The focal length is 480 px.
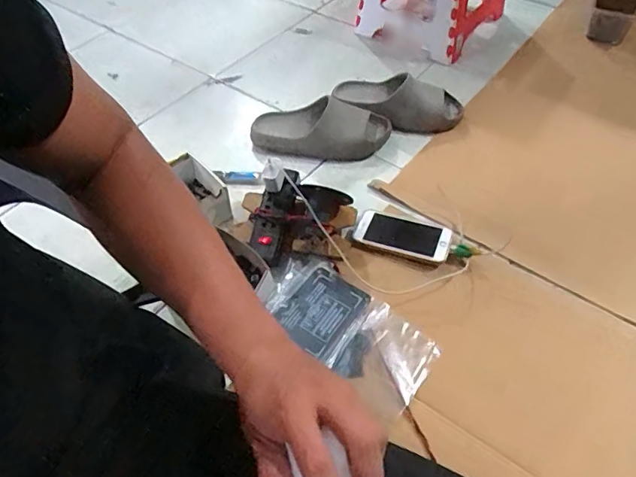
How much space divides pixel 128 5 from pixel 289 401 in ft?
5.511

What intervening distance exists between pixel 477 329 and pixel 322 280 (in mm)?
244

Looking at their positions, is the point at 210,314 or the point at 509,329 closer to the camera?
the point at 210,314

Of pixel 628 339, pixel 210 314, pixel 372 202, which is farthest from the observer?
pixel 372 202

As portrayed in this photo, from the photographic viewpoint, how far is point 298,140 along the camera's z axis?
0.946 meters

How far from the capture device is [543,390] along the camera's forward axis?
67.5 centimetres

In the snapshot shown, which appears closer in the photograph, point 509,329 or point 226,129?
point 509,329

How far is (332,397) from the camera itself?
31.7 centimetres

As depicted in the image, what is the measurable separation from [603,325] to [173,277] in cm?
63.7

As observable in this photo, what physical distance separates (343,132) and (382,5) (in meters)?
0.400

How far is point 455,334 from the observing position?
729mm

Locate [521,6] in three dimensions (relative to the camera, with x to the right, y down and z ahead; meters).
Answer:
(0.539, -0.615, 1.285)

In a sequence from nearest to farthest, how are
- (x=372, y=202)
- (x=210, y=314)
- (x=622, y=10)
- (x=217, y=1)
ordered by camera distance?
1. (x=210, y=314)
2. (x=372, y=202)
3. (x=622, y=10)
4. (x=217, y=1)

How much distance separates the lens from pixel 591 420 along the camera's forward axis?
0.644 m

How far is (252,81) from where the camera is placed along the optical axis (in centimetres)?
135.3

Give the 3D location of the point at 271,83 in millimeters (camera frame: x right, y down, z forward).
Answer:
(-127, -426, 1336)

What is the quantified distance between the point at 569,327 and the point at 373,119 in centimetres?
51.2

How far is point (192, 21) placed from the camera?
152.3cm

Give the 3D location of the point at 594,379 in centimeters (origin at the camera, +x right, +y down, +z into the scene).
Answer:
(38.4, 19.6, 67.5)

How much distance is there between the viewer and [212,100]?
3.772 ft

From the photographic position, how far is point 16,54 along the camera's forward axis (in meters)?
0.329

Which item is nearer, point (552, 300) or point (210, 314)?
point (210, 314)

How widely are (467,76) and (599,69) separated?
0.307m
